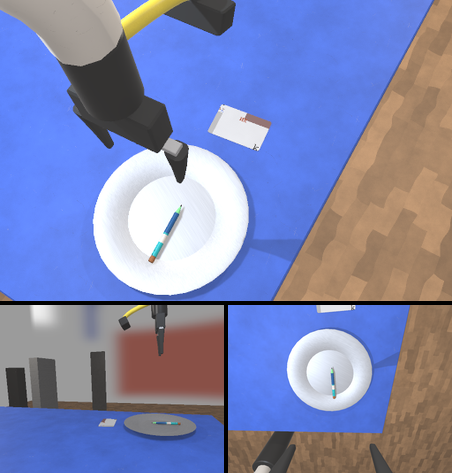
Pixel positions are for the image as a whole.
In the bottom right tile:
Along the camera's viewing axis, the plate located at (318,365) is 32.6 cm out.
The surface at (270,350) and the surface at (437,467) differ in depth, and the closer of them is the surface at (270,350).
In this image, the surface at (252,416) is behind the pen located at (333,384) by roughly 5.8 cm.
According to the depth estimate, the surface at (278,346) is 31.0 cm from the camera.
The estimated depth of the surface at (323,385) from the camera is 34.8 cm.
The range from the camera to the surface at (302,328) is 29.4 cm.
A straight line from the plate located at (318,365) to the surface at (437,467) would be 238.4 cm long.
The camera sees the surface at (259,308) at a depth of 27.7 cm.
